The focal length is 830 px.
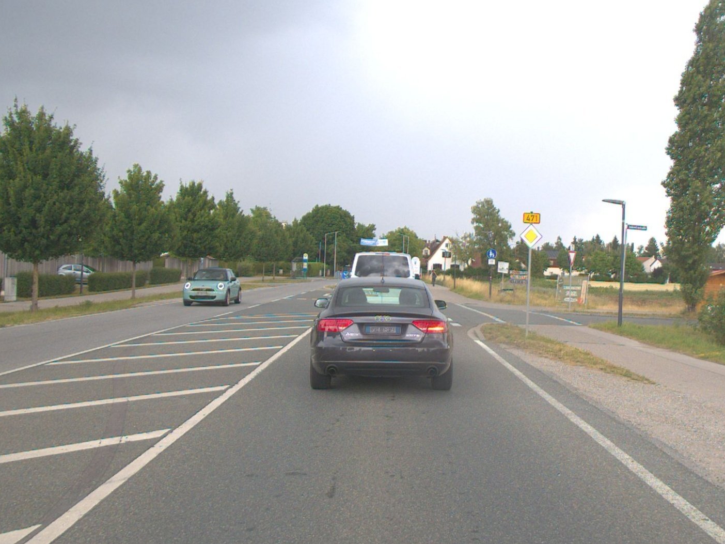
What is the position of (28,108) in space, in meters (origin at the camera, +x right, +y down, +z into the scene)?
(-12.81, -5.98, 32.79)

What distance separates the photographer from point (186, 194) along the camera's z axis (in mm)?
56590

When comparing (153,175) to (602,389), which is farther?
(153,175)

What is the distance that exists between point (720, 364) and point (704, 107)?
86.1ft

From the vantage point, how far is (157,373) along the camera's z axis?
1231cm

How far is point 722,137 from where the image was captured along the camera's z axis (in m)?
38.2

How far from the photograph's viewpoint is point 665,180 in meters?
40.1

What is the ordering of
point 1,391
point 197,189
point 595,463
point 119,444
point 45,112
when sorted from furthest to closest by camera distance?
point 197,189 > point 45,112 > point 1,391 > point 119,444 > point 595,463

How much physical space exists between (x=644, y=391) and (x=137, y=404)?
6873 millimetres

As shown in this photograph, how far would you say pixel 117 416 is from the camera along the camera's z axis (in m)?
8.72

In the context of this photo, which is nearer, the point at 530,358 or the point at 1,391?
the point at 1,391

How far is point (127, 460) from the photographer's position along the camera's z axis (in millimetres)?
6771

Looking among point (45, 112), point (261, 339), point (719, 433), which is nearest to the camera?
point (719, 433)

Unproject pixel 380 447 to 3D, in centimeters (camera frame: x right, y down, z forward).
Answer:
(16, 145, 723)

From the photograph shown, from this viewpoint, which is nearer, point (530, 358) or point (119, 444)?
point (119, 444)

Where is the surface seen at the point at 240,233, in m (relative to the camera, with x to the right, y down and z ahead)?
(-9.90, -3.02, 68.64)

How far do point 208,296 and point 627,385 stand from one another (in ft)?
76.1

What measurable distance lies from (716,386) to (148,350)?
9.95 m

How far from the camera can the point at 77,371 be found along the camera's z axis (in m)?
12.6

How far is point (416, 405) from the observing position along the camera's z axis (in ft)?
30.7

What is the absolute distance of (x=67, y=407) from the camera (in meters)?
9.23

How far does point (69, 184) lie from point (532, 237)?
2003 cm

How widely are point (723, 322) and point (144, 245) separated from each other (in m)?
29.7
